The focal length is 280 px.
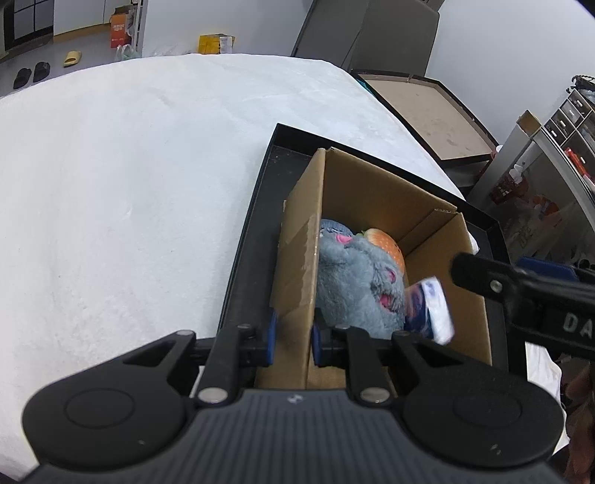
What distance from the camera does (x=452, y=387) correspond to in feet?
0.179

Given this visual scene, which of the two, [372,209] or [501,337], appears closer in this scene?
[372,209]

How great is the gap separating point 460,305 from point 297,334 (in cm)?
15.4

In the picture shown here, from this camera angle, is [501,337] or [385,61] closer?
[501,337]

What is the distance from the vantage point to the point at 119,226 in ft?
0.710

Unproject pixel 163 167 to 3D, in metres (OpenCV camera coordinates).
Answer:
(-0.141, -0.085, 0.269)

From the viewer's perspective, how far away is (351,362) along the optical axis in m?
0.074

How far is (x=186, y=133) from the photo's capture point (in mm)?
308

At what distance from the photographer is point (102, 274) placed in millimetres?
188

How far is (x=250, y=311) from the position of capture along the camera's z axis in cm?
21.4

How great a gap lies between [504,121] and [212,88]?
83.9 cm

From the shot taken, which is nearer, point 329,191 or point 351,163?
point 351,163

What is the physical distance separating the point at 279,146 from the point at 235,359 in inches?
11.82

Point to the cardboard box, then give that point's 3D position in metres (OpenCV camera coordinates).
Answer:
[298, 261], at (0.002, 0.008, 0.151)

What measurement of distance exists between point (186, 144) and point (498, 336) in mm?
484

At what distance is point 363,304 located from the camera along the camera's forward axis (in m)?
0.172

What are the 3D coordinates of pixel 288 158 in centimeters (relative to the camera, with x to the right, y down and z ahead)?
(-0.7, -10.7, 32.6)

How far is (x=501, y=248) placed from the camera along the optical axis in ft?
1.180
